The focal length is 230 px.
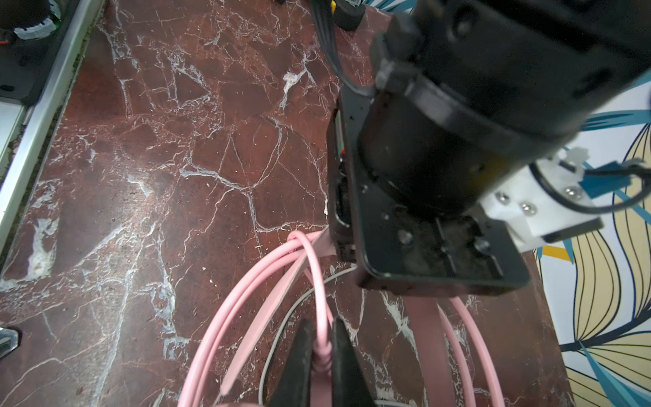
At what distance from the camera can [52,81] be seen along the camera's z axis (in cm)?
25.4

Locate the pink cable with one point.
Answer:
[247,282]

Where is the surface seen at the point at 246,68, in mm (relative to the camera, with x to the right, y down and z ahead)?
(-108, -181, 339)

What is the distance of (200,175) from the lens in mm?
276

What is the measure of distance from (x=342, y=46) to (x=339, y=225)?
0.41m

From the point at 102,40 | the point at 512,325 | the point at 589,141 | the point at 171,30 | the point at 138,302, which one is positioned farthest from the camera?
the point at 589,141

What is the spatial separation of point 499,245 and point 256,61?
14.72 inches

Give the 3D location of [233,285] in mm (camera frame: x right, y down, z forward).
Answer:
(-96, 89, 254)

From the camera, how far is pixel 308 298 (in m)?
0.27

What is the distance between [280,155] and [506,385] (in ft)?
1.44

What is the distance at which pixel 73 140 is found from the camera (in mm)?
246

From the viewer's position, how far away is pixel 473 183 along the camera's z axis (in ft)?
0.24

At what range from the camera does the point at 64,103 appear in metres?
0.25

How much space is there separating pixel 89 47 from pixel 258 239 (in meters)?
0.30

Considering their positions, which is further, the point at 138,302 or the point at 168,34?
the point at 168,34

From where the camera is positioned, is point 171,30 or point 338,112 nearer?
point 338,112

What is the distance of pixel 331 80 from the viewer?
38.2cm

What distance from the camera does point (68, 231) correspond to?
22.3 cm
